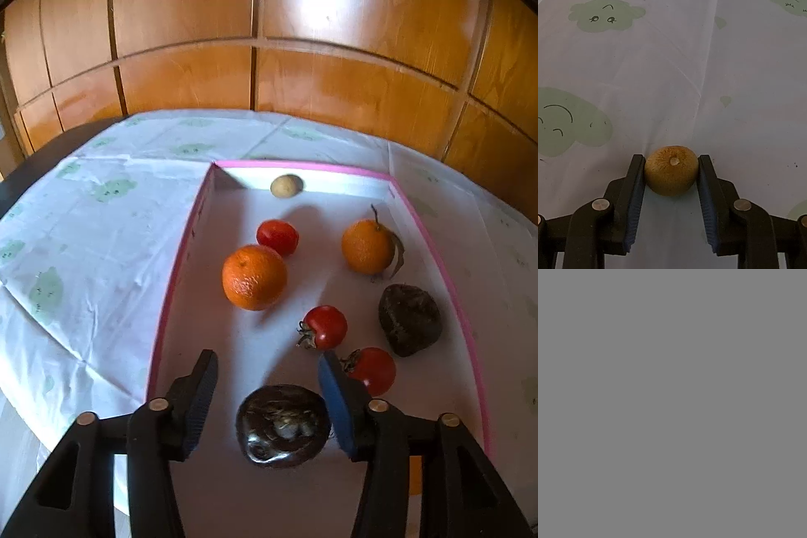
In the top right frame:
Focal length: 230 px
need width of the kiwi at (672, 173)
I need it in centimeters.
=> 2.6
